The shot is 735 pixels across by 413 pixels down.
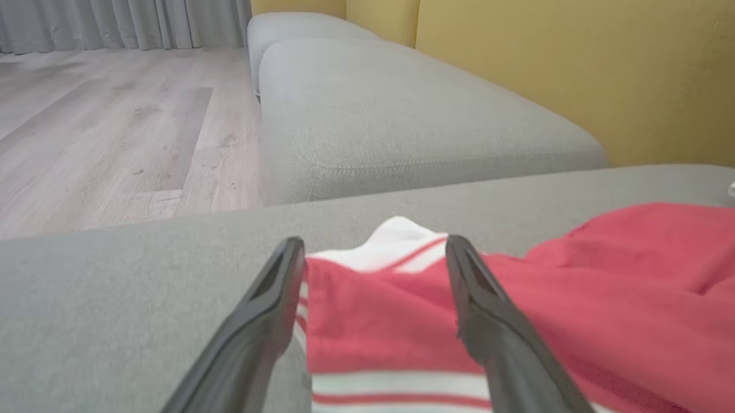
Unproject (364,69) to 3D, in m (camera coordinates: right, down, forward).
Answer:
(-0.008, -0.311, 0.843)

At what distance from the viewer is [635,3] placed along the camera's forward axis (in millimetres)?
607

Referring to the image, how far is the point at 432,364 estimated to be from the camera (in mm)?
139

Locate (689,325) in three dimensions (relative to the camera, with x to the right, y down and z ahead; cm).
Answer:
(14.8, 5.5, 16.0)

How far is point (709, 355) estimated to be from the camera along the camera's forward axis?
5.69 inches

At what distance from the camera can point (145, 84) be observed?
2066mm

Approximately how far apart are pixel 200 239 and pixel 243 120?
1.462 m

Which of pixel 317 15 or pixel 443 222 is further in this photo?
pixel 317 15

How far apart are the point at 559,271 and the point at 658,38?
0.625 metres

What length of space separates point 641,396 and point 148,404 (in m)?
0.208

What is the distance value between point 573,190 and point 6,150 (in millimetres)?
1743

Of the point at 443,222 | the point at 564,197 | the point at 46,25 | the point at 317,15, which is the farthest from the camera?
the point at 46,25

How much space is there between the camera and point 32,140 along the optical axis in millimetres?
1346

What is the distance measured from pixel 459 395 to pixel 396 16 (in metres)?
1.725

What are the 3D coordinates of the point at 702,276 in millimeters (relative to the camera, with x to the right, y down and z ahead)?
(201, 42, 210)

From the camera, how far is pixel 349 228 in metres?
0.293

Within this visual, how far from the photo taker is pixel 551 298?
157 mm

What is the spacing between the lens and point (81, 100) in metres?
1.770

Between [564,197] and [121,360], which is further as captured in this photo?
[564,197]

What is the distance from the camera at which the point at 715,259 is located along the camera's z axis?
0.224 metres

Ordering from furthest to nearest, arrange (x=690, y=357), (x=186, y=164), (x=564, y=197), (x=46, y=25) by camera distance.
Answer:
1. (x=46, y=25)
2. (x=186, y=164)
3. (x=564, y=197)
4. (x=690, y=357)

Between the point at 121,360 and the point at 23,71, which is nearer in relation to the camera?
the point at 121,360

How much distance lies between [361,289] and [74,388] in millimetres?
145
